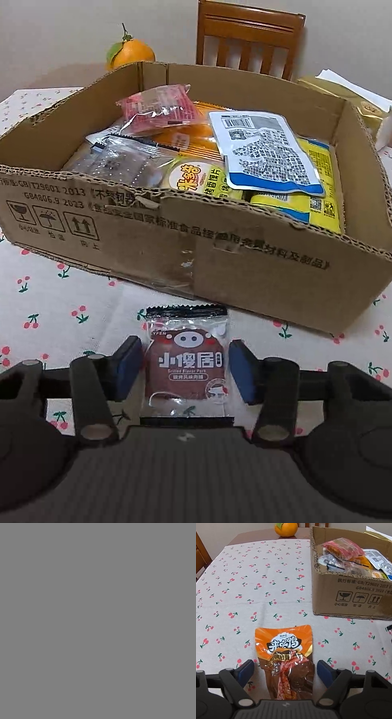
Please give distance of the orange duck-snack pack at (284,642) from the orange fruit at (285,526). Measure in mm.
401 millimeters
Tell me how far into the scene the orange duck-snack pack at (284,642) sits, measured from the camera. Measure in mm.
160 millimeters
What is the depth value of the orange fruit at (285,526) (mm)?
375 millimeters
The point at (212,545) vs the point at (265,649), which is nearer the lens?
the point at (265,649)
